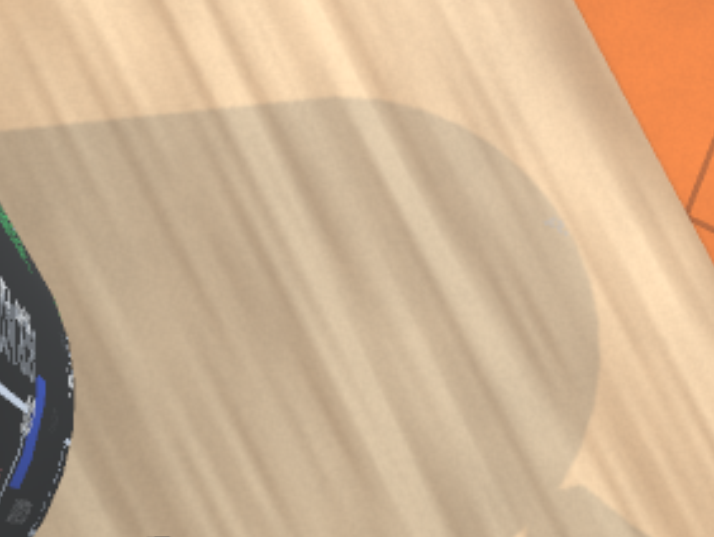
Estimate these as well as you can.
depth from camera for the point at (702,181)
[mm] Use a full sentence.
Looking through the camera, the point at (702,181) is about 220 millimeters away.
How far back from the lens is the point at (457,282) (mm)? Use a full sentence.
The camera sees the point at (457,282) at a depth of 209 millimeters.
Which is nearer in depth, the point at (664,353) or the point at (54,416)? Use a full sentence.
Of the point at (54,416) and the point at (664,353), the one nearer the lens is the point at (54,416).
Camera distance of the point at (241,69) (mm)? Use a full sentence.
Measured from the camera, the point at (241,69) is 212 millimeters away.
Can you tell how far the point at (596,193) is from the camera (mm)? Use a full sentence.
The point at (596,193) is at a depth of 215 millimeters.
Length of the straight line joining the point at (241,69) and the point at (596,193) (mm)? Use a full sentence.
The real-world distance between the point at (241,69) and the point at (596,193) is approximately 60 millimeters.
